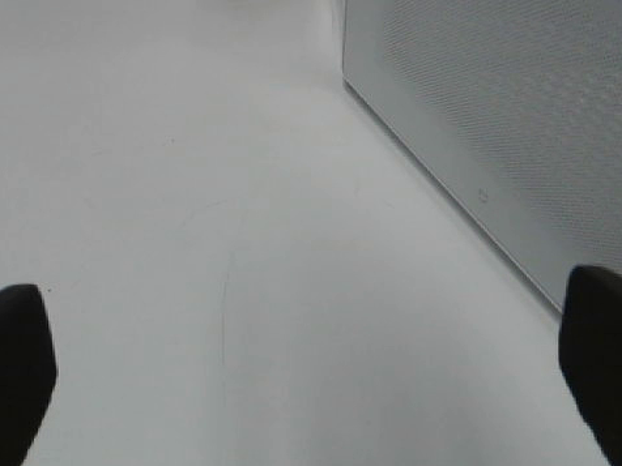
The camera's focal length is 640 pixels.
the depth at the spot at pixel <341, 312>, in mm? about 410 millimetres
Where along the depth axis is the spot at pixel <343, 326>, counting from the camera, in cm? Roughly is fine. about 40 centimetres
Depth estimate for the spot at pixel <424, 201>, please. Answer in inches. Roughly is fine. about 18 inches
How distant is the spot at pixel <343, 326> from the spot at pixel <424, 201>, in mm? about 119 millimetres
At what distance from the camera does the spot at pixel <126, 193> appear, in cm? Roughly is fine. about 47 centimetres
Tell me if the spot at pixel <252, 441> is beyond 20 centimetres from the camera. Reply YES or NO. YES
